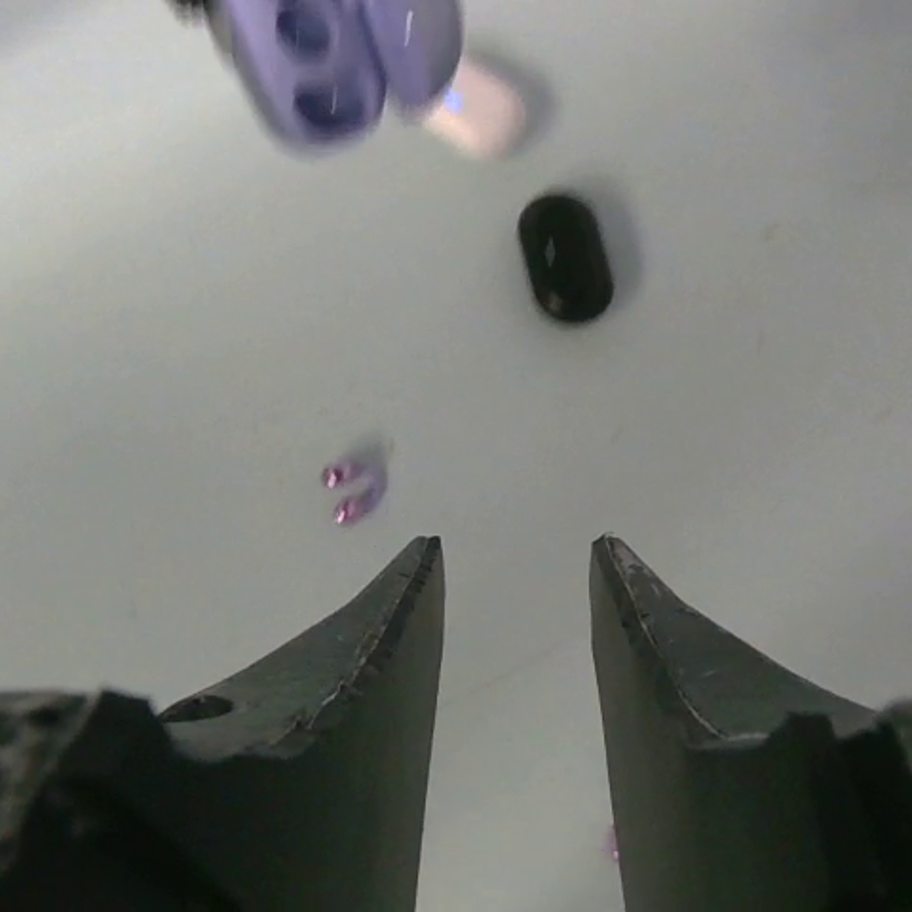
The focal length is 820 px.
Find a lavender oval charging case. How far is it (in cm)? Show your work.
Pixel: (331, 57)
Edge pixels: (240, 74), (453, 74)
Size in pixels = 453 - 240 = 213 px
Real size ≈ 4.6 cm
Depth = focal length · real size / size in pixels = 820 · 4.6 / 213 = 17.7 cm
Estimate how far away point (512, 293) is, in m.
0.40
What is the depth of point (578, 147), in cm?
41.5
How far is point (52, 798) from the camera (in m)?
0.03
